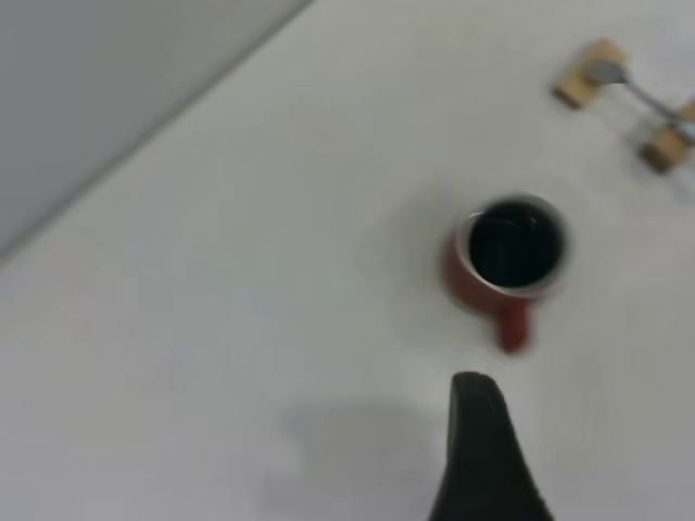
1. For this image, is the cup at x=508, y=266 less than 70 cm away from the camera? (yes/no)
Yes
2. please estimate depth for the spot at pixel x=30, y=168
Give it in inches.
22.1 in
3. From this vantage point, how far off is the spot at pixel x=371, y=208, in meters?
0.579 m
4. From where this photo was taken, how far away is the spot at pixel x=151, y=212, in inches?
23.5 in
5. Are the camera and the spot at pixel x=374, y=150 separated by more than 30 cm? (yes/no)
Yes
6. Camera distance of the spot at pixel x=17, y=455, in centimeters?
55.2 cm
